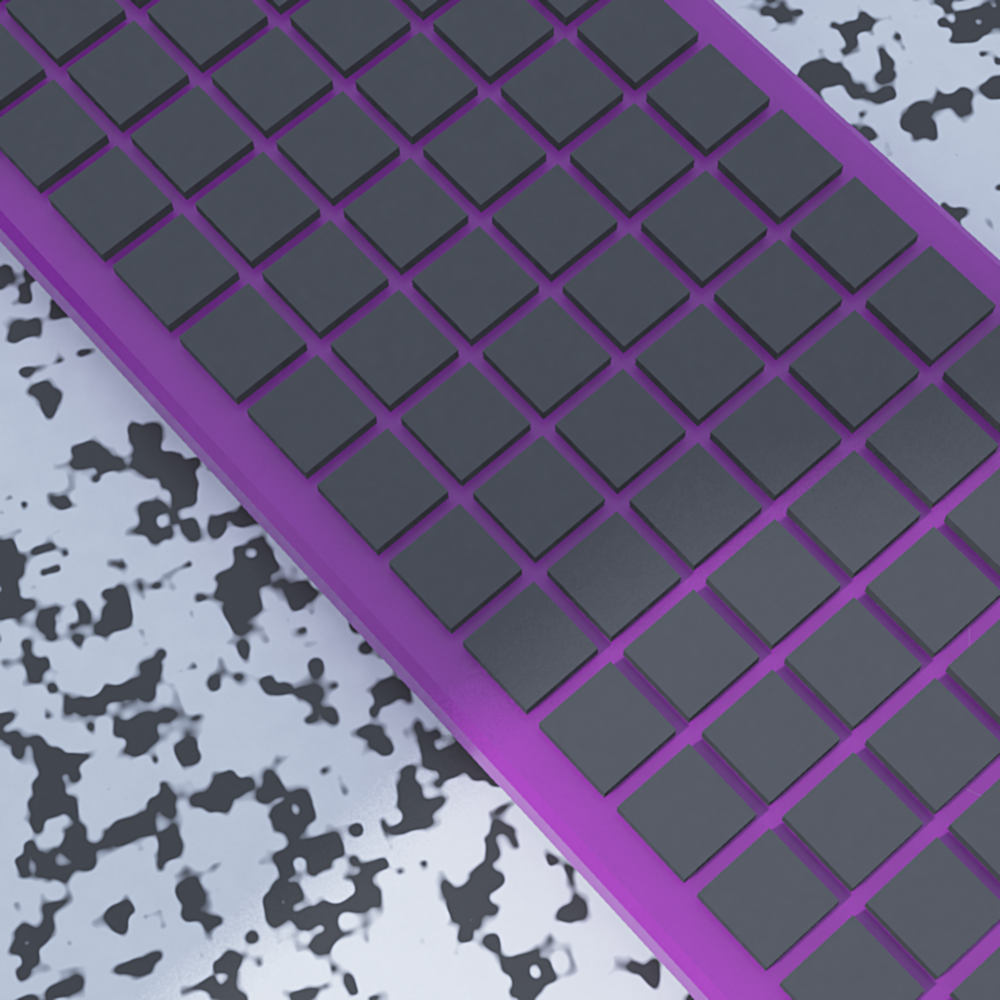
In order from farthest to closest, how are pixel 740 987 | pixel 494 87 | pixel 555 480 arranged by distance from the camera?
1. pixel 494 87
2. pixel 555 480
3. pixel 740 987

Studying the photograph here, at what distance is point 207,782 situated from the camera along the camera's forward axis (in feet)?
1.32

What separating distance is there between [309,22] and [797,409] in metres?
0.12

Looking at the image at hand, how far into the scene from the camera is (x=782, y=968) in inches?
14.71

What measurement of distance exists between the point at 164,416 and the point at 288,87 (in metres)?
0.07

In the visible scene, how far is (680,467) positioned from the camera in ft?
1.32

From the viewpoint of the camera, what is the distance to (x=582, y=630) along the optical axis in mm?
395

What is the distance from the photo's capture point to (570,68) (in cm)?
43.3

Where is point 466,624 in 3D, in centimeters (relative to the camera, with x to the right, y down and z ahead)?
(-0.6, 2.1, 39.6)

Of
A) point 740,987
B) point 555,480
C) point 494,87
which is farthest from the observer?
point 494,87

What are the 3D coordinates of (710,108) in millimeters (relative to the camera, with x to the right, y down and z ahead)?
(39, -72, 429)

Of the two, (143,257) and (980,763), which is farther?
(143,257)

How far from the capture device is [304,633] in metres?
0.41

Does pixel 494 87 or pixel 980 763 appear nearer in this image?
pixel 980 763

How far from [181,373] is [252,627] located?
47mm

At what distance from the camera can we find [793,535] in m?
0.40

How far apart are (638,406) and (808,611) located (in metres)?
0.05

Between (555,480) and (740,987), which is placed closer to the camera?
(740,987)

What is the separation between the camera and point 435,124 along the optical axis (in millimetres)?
431

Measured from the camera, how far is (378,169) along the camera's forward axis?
428 millimetres

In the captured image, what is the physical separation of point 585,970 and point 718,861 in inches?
1.17

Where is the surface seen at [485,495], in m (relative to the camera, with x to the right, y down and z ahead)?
(-0.002, -0.001, 0.402)

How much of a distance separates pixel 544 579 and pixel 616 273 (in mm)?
58
